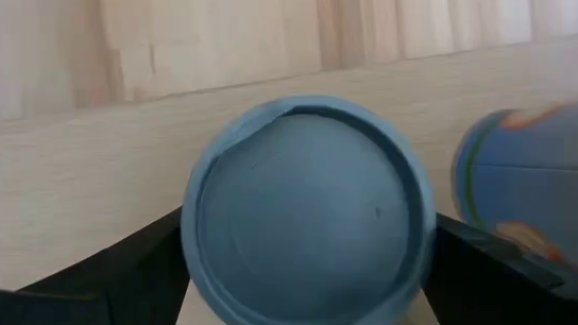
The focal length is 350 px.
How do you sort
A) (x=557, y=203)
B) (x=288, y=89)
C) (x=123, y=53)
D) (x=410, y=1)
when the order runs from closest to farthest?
1. (x=557, y=203)
2. (x=288, y=89)
3. (x=123, y=53)
4. (x=410, y=1)

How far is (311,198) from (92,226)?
0.102 m

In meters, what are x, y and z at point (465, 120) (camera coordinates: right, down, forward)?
(0.088, -0.021, 0.175)

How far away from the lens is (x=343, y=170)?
89 millimetres

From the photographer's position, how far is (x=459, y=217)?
17.1 centimetres

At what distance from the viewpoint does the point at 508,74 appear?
180 millimetres

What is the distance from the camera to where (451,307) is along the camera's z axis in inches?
3.42

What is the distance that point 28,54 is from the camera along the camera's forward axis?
0.551ft

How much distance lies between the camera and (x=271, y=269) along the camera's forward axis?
85 millimetres

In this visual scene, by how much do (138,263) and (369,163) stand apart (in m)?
0.059

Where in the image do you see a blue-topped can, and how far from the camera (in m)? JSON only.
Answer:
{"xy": [306, 246], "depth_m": 0.086}

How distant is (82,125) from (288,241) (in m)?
0.104

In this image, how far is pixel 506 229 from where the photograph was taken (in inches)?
5.61

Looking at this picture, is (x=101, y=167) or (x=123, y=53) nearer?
(x=101, y=167)

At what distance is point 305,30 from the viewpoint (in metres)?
0.199

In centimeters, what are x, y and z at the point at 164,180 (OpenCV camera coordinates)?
(-5.3, 0.7, 14.4)

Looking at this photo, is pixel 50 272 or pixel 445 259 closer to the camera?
pixel 445 259

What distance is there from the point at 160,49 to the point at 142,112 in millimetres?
58
